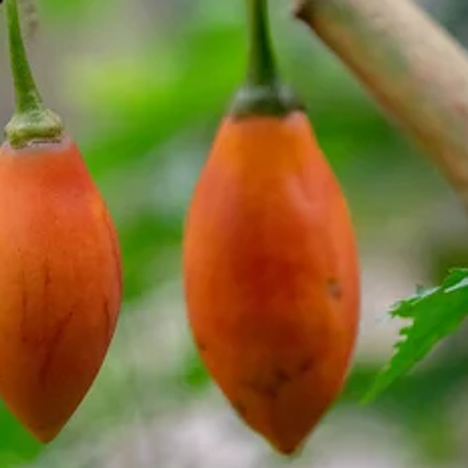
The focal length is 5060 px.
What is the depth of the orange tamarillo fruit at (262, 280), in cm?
95.2
